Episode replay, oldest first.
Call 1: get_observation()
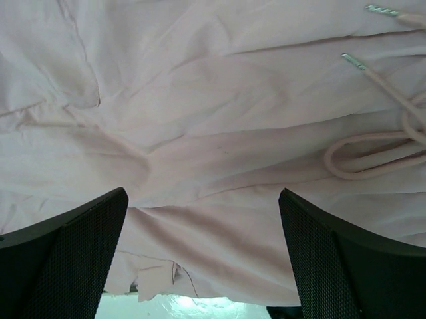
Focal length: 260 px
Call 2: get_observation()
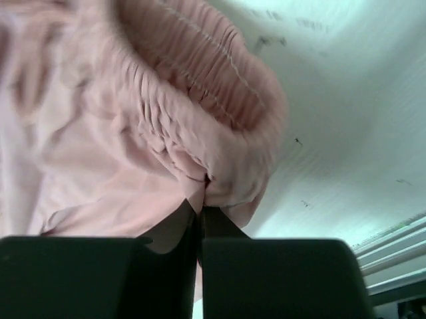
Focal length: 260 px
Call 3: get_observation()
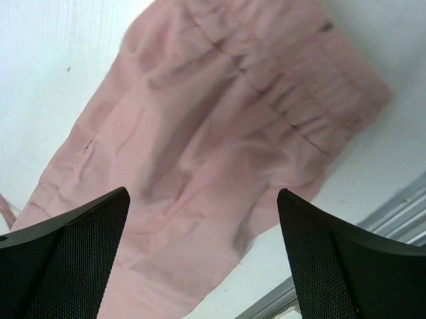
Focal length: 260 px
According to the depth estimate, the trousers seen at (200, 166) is 9.6 inches from the camera.
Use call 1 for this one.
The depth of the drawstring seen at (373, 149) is 7.5 inches.
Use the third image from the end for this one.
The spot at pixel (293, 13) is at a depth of 7.0 inches.
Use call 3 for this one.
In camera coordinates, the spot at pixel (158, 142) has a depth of 9.1 inches.
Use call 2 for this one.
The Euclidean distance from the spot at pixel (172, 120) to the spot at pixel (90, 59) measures 2.2 inches.
